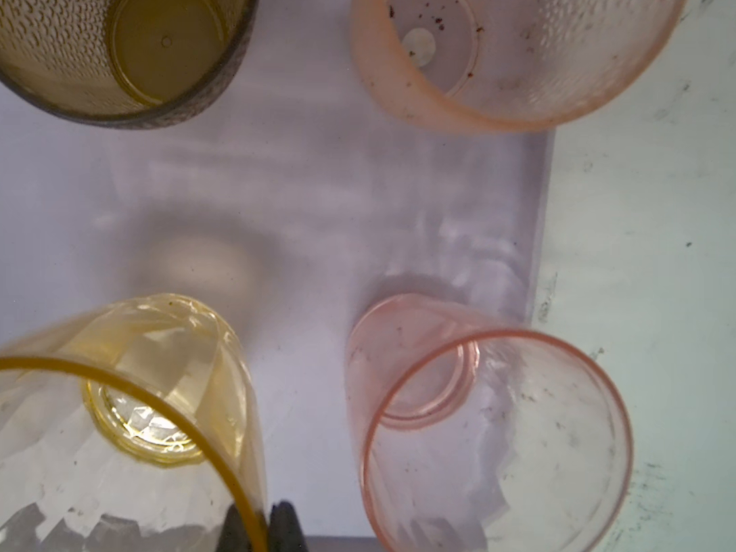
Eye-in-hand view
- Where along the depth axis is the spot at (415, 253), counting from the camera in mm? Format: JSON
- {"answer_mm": 201}
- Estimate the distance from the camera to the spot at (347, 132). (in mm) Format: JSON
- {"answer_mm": 185}
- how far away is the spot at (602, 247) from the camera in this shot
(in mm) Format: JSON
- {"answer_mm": 222}
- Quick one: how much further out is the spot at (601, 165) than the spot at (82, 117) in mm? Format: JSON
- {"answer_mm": 121}
